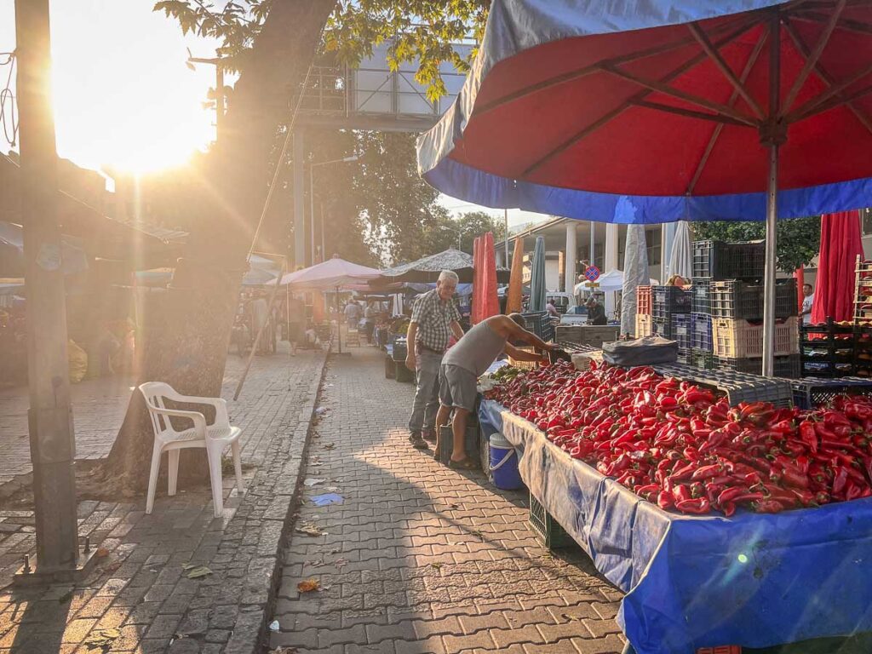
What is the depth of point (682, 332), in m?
5.895
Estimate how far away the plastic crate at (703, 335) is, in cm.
553.5
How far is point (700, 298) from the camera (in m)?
5.531
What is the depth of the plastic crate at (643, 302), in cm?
676.2
